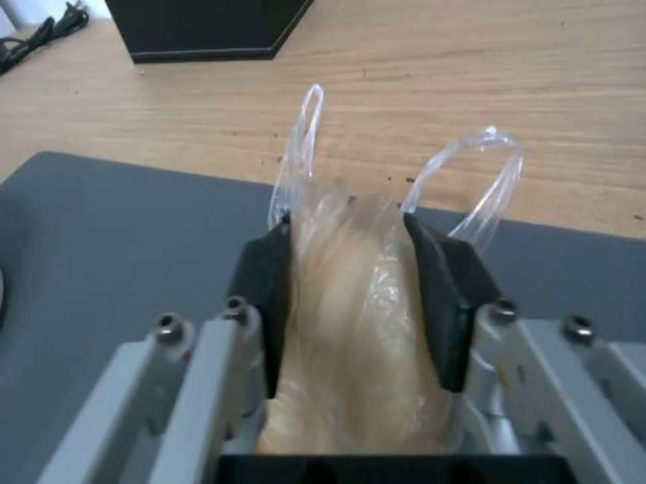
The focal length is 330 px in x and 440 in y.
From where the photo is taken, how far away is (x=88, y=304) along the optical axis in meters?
0.18

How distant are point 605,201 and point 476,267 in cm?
10.9

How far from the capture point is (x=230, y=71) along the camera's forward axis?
311mm

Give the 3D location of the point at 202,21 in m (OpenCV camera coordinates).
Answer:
(-0.118, -0.158, 0.314)

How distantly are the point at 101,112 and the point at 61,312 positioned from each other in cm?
20.0

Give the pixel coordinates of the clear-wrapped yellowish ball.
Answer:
(356, 323)

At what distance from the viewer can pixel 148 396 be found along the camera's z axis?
0.07 m

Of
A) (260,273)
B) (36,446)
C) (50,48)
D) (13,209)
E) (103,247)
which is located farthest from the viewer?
(50,48)

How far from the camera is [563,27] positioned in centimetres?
23.7

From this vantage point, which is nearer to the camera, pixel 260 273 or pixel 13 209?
pixel 260 273

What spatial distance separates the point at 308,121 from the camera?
0.779 feet

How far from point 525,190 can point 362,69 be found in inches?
5.79

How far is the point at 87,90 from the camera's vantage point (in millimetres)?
360

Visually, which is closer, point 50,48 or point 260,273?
point 260,273

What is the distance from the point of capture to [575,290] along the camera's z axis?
0.13 meters

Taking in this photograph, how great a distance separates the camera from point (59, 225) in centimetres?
22.9

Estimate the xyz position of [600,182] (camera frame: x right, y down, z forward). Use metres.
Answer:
(0.135, -0.021, 0.160)

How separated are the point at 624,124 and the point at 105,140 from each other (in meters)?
0.38
